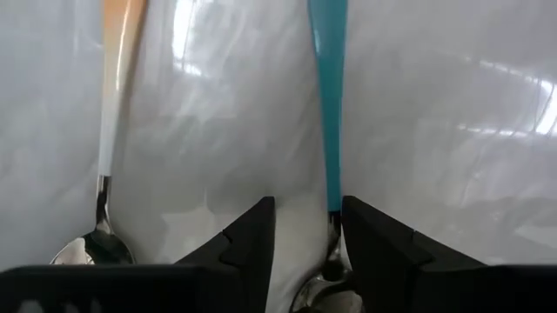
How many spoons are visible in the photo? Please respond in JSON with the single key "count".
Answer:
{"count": 2}
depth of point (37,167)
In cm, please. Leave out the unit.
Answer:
10.1
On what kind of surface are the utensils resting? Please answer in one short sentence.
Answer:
The utensils are resting on a glossy, pale grey surface that reflects light.
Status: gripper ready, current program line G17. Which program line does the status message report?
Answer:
Program line G17
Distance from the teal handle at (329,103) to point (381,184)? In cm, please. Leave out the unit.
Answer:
3.8
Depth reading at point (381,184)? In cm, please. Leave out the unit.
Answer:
10.8
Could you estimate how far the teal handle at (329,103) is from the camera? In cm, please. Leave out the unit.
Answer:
9.8
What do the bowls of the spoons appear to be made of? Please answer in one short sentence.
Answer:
The bowls of the spoons appear to be made of shiny metal.
